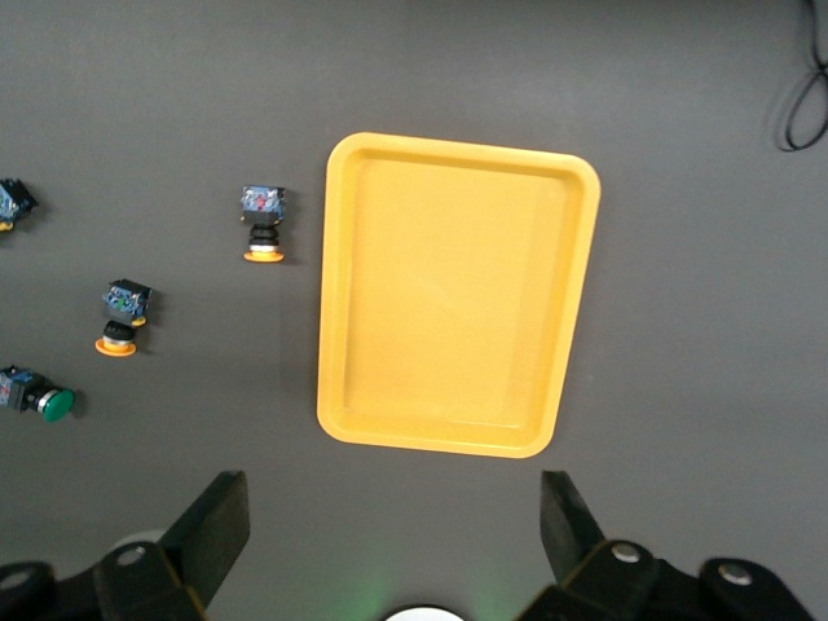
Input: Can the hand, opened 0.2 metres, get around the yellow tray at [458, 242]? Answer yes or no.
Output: No.
